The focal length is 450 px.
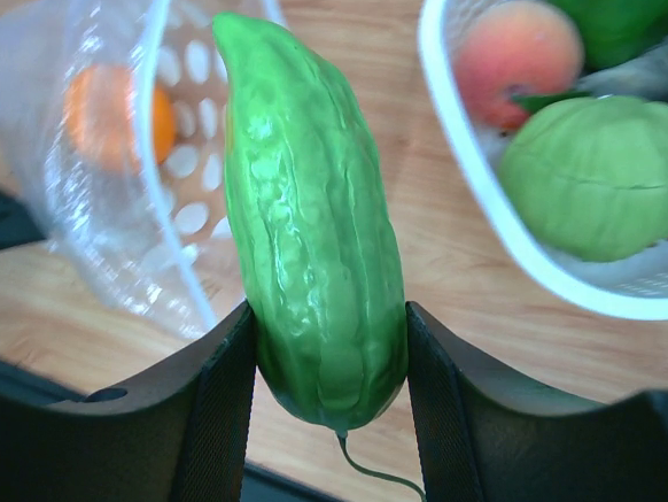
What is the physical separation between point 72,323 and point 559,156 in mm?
385

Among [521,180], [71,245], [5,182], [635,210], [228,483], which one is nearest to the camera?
[228,483]

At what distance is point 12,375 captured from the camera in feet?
1.25

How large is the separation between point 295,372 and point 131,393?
0.169ft

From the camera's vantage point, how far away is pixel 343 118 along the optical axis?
0.403 ft

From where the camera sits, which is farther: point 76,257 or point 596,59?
point 76,257

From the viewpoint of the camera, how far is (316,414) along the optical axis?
12.5 centimetres

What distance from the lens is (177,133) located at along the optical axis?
1.245ft

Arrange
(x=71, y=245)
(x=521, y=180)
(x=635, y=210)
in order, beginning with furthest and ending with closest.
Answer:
(x=71, y=245) → (x=521, y=180) → (x=635, y=210)

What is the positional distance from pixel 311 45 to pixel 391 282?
1.001ft

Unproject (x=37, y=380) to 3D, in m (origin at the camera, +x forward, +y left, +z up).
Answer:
(0.373, 0.252, -0.110)

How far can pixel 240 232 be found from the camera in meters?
0.13

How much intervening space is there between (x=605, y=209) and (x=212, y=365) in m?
0.20

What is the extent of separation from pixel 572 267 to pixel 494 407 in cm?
22.0

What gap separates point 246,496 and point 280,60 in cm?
30.4

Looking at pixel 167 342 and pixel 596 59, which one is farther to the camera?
pixel 167 342

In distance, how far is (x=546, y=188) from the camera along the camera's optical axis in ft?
0.74

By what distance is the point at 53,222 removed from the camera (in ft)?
1.06

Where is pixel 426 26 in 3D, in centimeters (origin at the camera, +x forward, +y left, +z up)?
(25.5, -5.3, 12.9)

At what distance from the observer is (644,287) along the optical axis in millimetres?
230

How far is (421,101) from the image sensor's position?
340 millimetres

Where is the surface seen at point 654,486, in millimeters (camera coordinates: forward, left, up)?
(38, -28, -21)

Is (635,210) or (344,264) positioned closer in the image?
(344,264)
